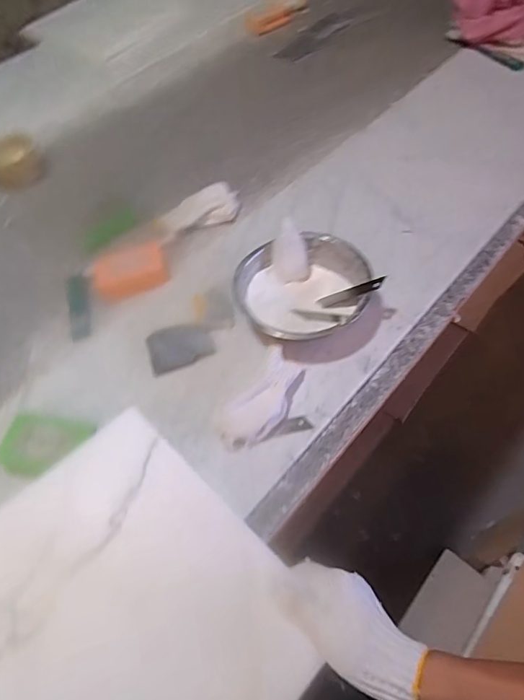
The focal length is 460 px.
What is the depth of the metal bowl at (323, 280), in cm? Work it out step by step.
Edge pixels: (233, 278), (373, 278)
Physical size ~ 17.6 cm
Size in the image = 373 - 233 = 140 px
Distance = focal length * physical size / size in the image = 460 * 17.6 / 140 = 57.8 cm
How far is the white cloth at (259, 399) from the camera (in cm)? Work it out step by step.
Edge pixels: (294, 363), (230, 447)
Physical size ~ 11.7 cm
Size in the image = sqrt((294 - 230)**2 + (447 - 363)**2) = 106 px
Distance = focal length * physical size / size in the image = 460 * 11.7 / 106 = 50.8 cm
